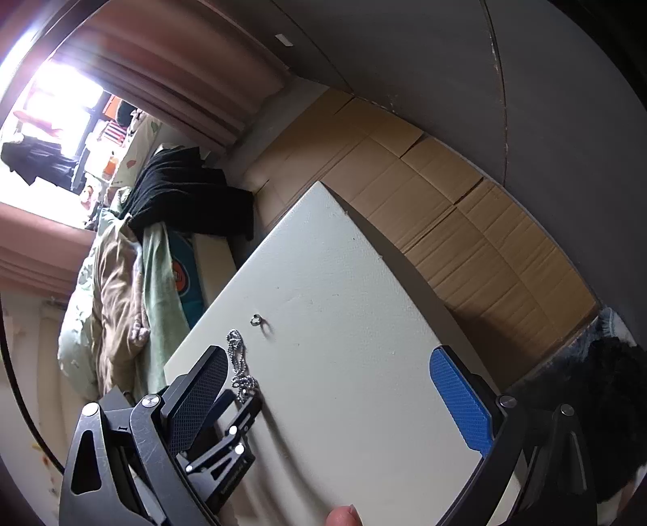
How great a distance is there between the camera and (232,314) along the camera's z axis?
0.284 meters

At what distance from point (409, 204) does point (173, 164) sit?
1.007 m

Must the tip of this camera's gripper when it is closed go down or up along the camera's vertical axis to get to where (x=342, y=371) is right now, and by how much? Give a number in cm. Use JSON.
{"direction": "down", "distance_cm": 3.7}

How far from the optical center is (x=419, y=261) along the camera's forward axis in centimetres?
61.0

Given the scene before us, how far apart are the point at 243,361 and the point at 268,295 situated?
83 mm

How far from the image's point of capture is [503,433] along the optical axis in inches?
1.95

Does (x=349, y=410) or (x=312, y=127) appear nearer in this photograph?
(x=349, y=410)

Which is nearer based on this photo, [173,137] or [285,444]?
[285,444]

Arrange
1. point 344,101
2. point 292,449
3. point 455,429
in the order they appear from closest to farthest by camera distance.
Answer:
1. point 455,429
2. point 292,449
3. point 344,101

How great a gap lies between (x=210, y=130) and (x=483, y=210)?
4.699 ft

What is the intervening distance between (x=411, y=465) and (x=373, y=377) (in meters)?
0.078

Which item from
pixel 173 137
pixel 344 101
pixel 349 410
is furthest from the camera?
pixel 173 137

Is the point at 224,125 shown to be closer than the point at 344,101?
No

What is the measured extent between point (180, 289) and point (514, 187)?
909mm

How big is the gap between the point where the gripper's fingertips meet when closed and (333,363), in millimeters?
72

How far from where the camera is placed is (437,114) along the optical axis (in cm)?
50.8

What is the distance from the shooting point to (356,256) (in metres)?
0.200

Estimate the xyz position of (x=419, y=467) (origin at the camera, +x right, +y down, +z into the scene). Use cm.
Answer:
(6.6, 13.7, 13.3)

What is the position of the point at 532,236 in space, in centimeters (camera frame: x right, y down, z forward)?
(49.6, -10.1, 44.6)

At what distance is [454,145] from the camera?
1.897ft

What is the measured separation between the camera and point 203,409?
81 millimetres

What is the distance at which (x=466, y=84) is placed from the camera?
31.1 centimetres

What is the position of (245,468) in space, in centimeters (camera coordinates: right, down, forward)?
(-6.9, 16.0, 15.5)

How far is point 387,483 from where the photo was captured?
141 mm

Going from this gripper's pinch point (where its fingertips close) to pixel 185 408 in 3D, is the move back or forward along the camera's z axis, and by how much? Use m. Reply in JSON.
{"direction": "back", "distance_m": 0.058}

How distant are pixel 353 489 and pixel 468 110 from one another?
0.649 metres

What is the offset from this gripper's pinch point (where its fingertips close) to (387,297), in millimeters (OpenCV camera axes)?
(42, -23, 49)
